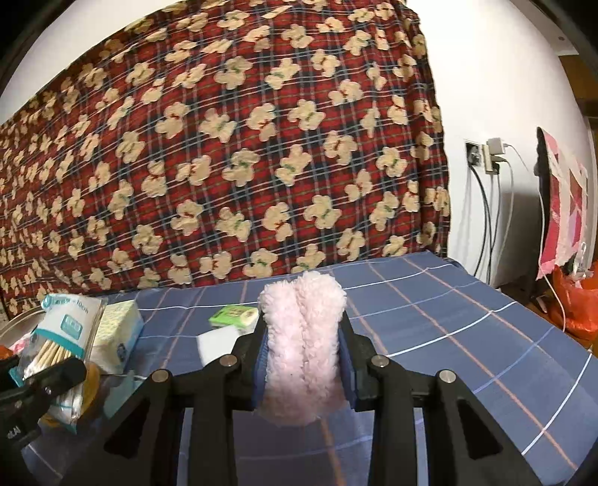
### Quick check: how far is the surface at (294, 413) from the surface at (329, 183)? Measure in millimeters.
436 mm.

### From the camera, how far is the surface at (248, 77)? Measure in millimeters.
353 mm.

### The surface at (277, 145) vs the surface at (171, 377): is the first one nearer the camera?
No.

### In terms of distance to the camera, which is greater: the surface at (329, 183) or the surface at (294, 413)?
The surface at (329, 183).

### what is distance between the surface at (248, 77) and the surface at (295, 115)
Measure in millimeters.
133 mm.

